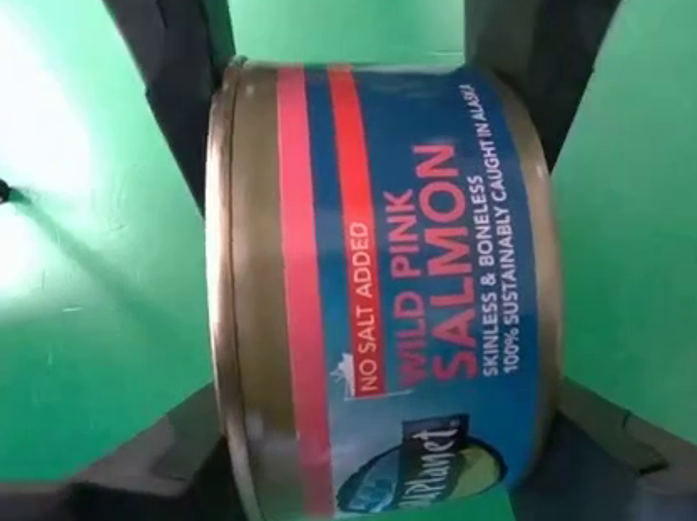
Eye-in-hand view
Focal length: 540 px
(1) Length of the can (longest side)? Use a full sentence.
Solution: A ruler laid along the can would read about 66 millimeters.
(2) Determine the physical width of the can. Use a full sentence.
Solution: To fit around the can, the fingers should spread 43 millimeters.
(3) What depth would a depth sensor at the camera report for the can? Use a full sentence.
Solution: Looking through the camera, the can is about 65 millimeters away.
